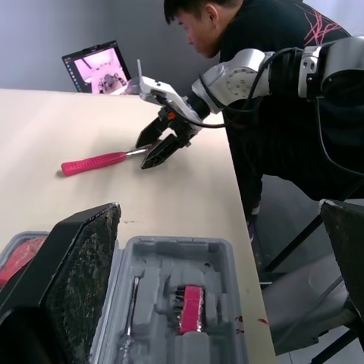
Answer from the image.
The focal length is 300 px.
<question>What's the distance from my viewpoint to the spot at pixel (231, 341) (centimeters)?</question>
<answer>Roughly 25.1 centimetres from the viewpoint.</answer>
<question>The laptop at (98, 68) closer than the spot at pixel (91, 281)?</question>
<answer>No.</answer>
<question>Along the viewing direction, how far away is the spot at pixel (231, 320) (centimeters)?</question>
<answer>That's 26.2 centimetres.</answer>
<question>What's the distance from my viewpoint to the spot at pixel (251, 285) (centimeters)?</question>
<answer>Maybe 30.8 centimetres.</answer>
<question>quick q: the spot at pixel (148, 180) farther from cam than the spot at pixel (35, 268)?</question>
<answer>Yes.</answer>
<question>At what distance from the camera does the spot at pixel (121, 168) appear (centimeters)?</question>
<answer>Its depth is about 47.7 centimetres.</answer>
<question>From the spot at pixel (251, 285), how far is the laptop at (98, 68) (centimeters)?</question>
<answer>~97.0 centimetres</answer>
